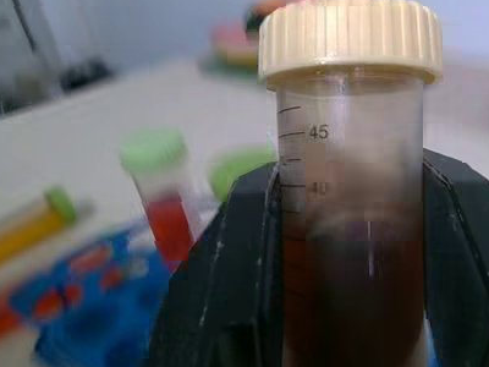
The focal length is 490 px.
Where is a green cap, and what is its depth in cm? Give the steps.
Position in the image: (152, 149)
Opposite edges: (122, 160), (182, 140)
Size in pixels = sqrt((182 - 122)^2 + (160 - 140)^2) = 63 px
Real size: about 3.3 cm
Depth = focal length * real size / size in pixels = 490 * 3.3 / 63 = 25.7 cm
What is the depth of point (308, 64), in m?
0.079
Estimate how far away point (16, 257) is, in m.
0.385
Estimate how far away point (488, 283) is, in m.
0.061
